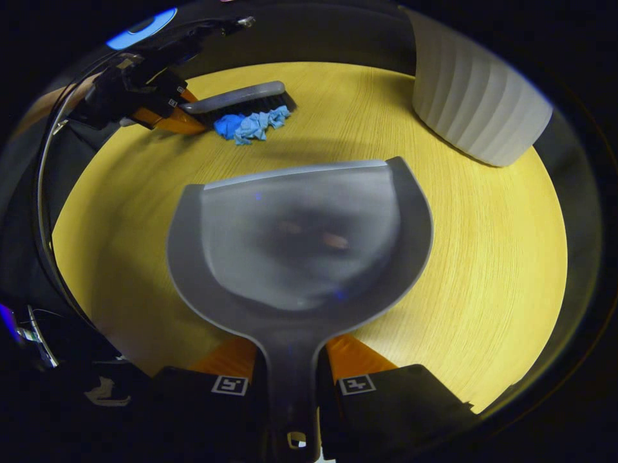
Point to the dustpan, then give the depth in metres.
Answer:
(297, 244), 0.163 metres

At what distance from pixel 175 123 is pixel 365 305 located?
0.294 metres

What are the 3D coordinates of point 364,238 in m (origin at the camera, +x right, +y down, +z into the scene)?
(0.044, 0.006, 0.159)

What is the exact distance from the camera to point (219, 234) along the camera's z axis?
0.169 metres

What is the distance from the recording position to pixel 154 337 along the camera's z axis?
5.60 inches

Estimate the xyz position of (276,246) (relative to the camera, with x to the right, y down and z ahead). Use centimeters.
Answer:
(-2.6, 1.4, 16.4)

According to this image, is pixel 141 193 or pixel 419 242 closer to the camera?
pixel 419 242

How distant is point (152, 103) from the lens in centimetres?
13.8

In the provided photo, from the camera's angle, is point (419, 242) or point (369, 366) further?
point (419, 242)

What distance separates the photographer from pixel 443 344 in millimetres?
125

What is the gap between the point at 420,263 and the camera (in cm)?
12.0

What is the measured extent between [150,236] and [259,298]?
0.157 metres

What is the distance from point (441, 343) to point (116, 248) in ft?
1.286

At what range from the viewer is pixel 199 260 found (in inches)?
6.01

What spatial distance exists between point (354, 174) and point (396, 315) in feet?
0.456

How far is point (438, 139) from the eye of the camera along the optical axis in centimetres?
20.4

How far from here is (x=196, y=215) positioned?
0.169 m

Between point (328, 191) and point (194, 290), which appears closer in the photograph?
point (194, 290)
